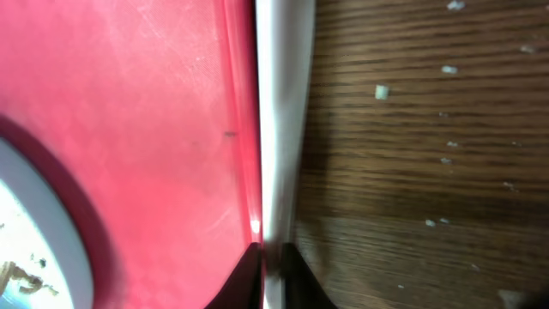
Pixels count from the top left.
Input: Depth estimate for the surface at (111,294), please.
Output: Around 17.1 cm
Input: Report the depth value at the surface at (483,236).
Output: Around 8.7 cm
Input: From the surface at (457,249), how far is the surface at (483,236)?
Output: Around 0.9 cm
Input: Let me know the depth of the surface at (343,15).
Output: Around 7.9 cm
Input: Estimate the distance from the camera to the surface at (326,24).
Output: Around 8.1 cm
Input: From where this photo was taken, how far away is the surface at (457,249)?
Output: Around 9.1 cm
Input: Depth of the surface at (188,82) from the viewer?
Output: Around 10.2 cm
